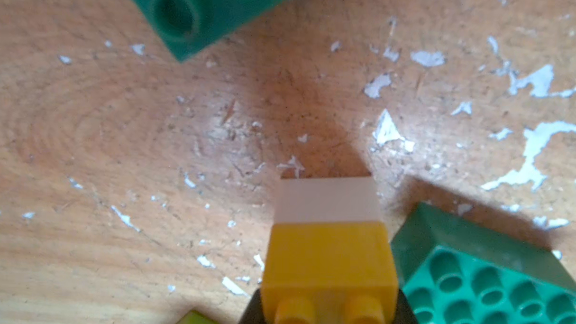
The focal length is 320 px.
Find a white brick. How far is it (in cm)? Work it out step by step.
Location: (325, 200)
Edge pixels: (275, 202), (377, 199)
Size in pixels = √((377 - 275)² + (202 - 199)²) = 102 px
True size ≈ 3.1 cm
Depth = focal length · true size / size in pixels = 320 · 3.1 / 102 = 9.7 cm
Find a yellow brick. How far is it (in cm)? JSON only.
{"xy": [327, 272], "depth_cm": 7.7}
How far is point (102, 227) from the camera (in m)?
0.11
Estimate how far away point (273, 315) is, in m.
0.08
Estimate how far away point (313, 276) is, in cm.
7.6
